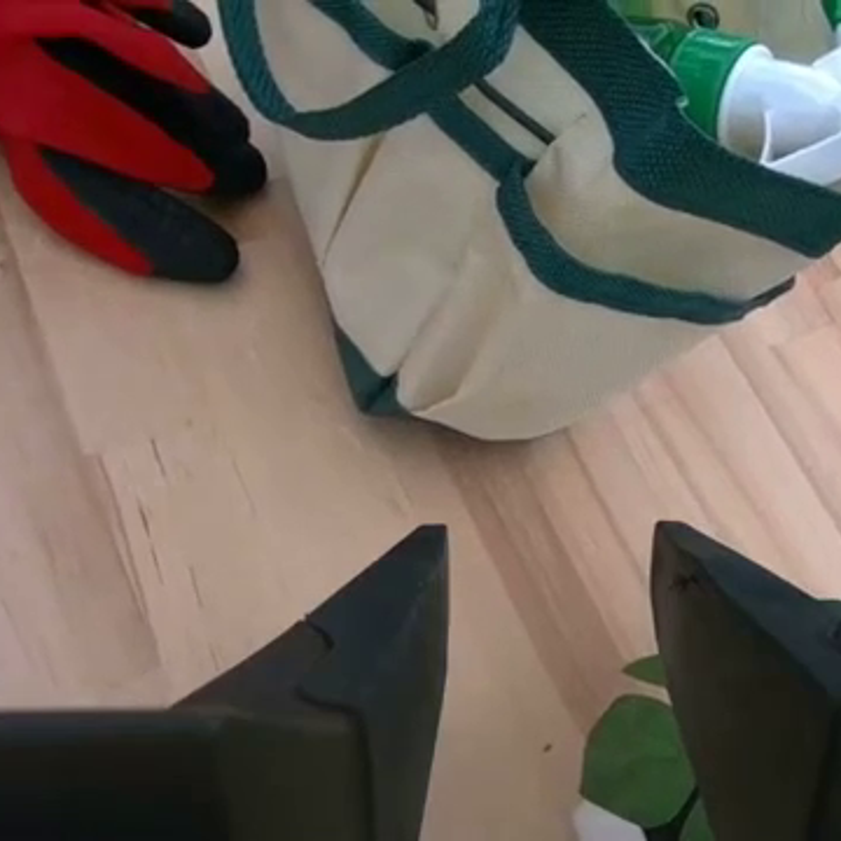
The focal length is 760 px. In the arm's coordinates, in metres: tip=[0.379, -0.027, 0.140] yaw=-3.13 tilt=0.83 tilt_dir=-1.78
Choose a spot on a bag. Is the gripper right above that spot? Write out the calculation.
Bag: at (545, 234)
Spot straight below the gripper: (403, 682)
Error right in the image ≈ 0.016 m
Error up in the image ≈ 0.094 m
Image right, in the arm's axes = (cos(yaw), sin(yaw)) = (cos(-3.13), sin(-3.13)) = (-1.000, -0.012)
Image up, in the arm's axes = (-sin(yaw), cos(yaw)) = (0.012, -1.000)
Move = error right × image right + error up × image up = 0.016 × (-1.000, -0.012) + 0.094 × (0.012, -1.000) = (-0.015, -0.094) m
Goal = tip + move = (0.379, -0.027) + (-0.015, -0.094) = (0.364, -0.121) m
Distance to move = √((-0.015)² + (-0.094)²) = 0.095 m
Lined up (within 0.02 m)? 0.095 ≥ 0.02, so no
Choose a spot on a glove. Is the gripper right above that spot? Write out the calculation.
Glove: at (57, 71)
Spot straight below the gripper: (403, 682)
Error right in the image ≈ -0.128 m
Error up in the image ≈ 0.176 m
Image right, in the arm's axes = (cos(yaw), sin(yaw)) = (cos(-3.13), sin(-3.13)) = (-1.000, -0.012)
Image up, in the arm's axes = (-sin(yaw), cos(yaw)) = (0.012, -1.000)
Move = error right × image right + error up × image up = -0.128 × (-1.000, -0.012) + 0.176 × (0.012, -1.000) = (0.130, -0.174) m
Goal = tip + move = (0.379, -0.027) + (0.130, -0.174) = (0.509, -0.201) m
Distance to move = √(0.130² + (-0.174)²) = 0.217 m
Lined up (within 0.02 m)? 0.217 ≥ 0.02, so no
